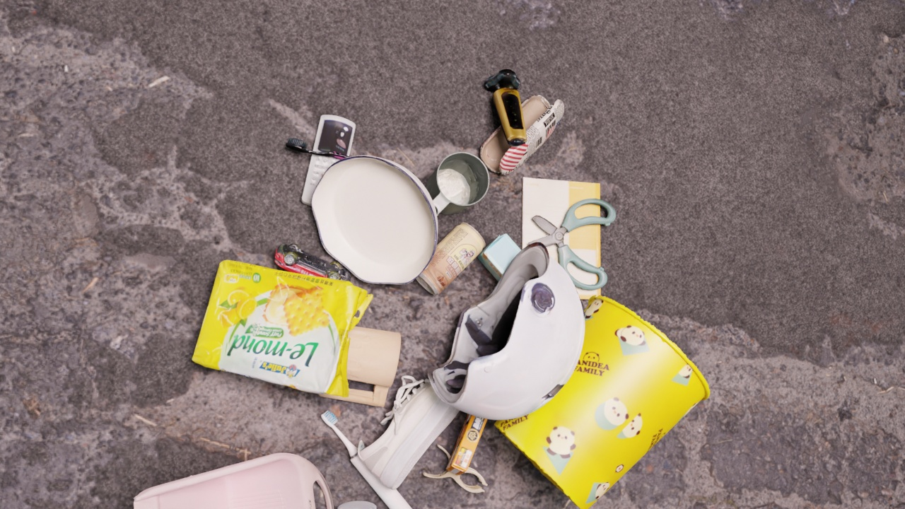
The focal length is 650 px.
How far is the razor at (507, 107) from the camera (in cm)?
105.6
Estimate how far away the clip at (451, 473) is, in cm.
102.3
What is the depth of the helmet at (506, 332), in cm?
90.9
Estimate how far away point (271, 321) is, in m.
0.890
